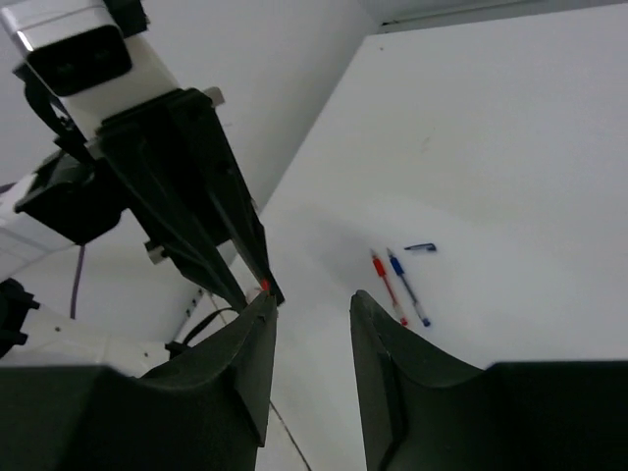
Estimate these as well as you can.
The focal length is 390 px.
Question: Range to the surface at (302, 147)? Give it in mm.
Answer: Close to 865 mm.

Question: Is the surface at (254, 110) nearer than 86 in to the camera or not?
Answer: Yes

